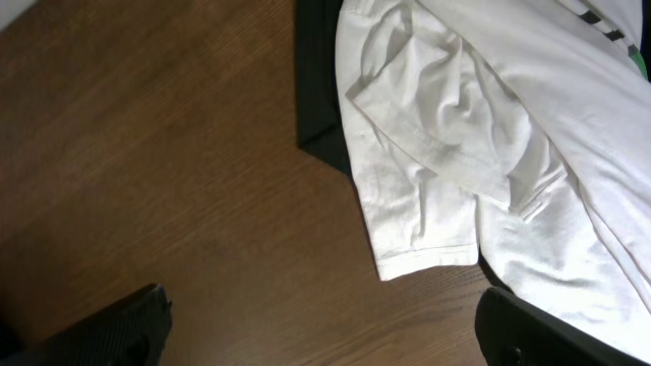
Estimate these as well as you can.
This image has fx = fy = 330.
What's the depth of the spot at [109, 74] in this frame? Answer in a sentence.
Measured from the camera, the spot at [109, 74] is 28.8 centimetres away.
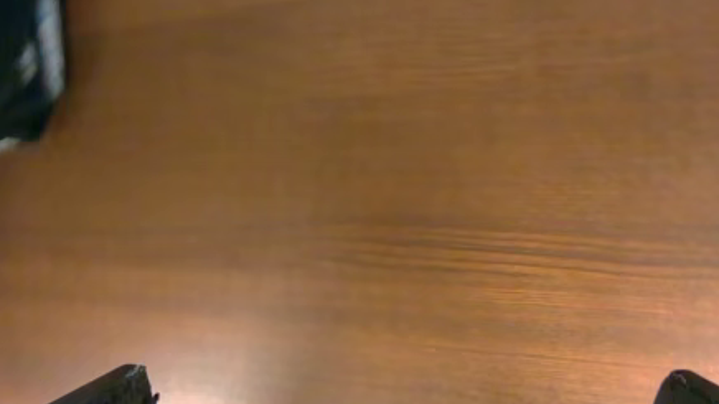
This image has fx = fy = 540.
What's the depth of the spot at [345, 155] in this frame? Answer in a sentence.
Measured from the camera, the spot at [345, 155] is 52.2 centimetres away.
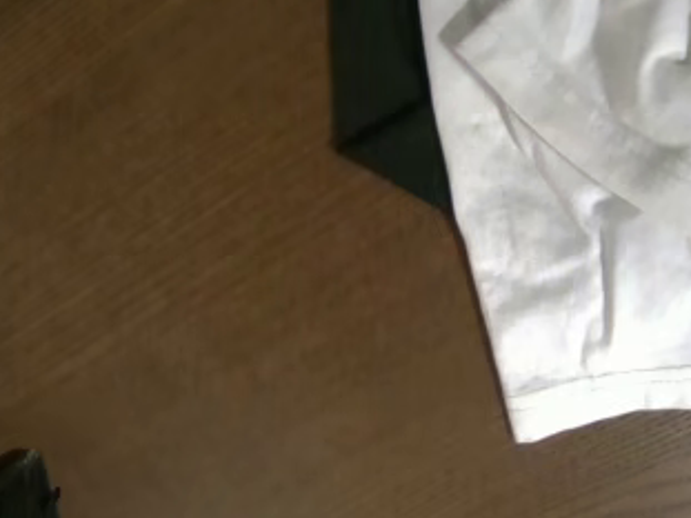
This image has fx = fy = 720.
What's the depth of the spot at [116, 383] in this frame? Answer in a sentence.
Measured from the camera, the spot at [116, 383] is 31.1 centimetres away.
